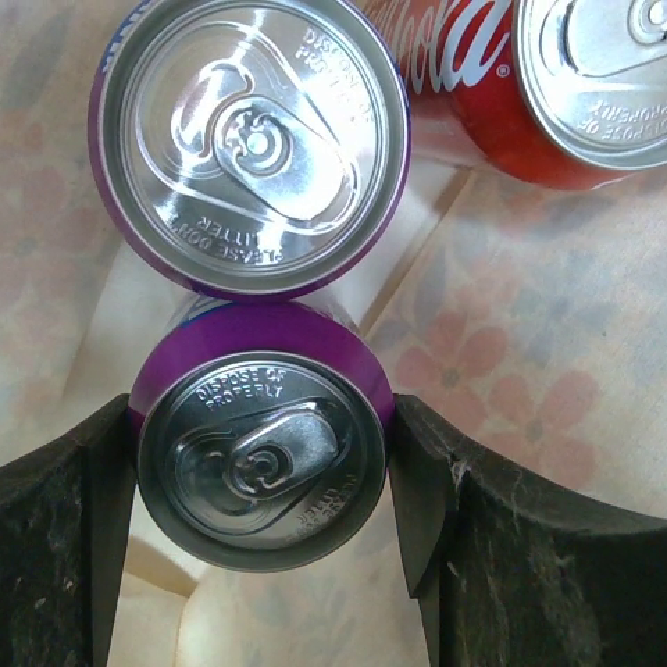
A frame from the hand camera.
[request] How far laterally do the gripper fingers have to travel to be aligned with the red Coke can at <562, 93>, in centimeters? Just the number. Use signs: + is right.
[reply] 6
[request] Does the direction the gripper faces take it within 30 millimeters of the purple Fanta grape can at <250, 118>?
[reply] no
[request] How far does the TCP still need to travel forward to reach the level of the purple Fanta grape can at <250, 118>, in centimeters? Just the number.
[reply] 1
